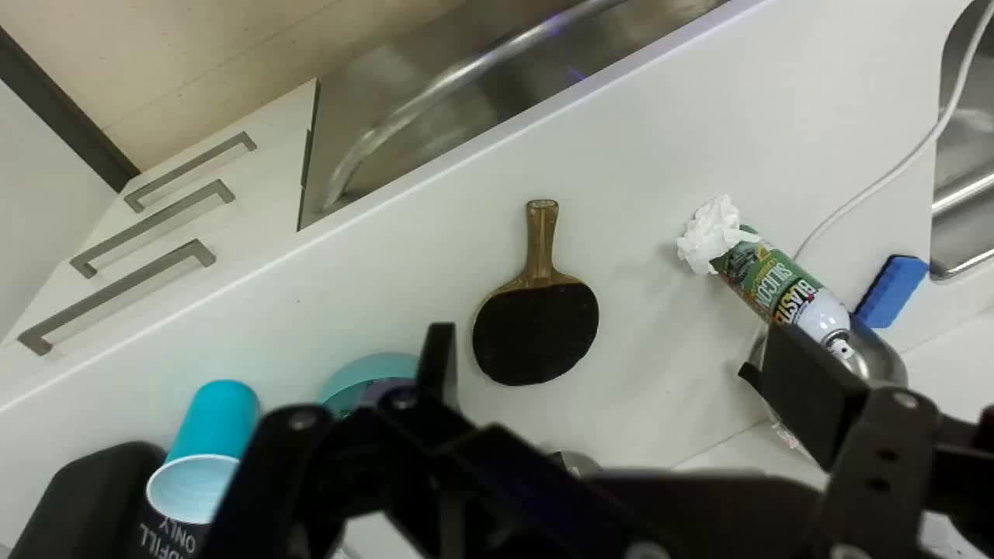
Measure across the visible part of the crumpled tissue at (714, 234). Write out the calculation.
Physical size ~ 7.1 cm
Endpoints: (683, 260), (739, 215)
Size in the image = sqrt((739 - 683)**2 + (260 - 215)**2) = 72 px
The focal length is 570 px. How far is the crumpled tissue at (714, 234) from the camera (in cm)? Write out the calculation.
Distance = focal length * physical size / size in the image = 570 * 7.1 / 72 = 56.2 cm
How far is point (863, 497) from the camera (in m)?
0.081
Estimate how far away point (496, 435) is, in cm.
9.6
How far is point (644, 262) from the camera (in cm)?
61.2
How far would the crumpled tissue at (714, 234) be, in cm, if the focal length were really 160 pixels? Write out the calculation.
Distance = focal length * physical size / size in the image = 160 * 7.1 / 72 = 15.8 cm
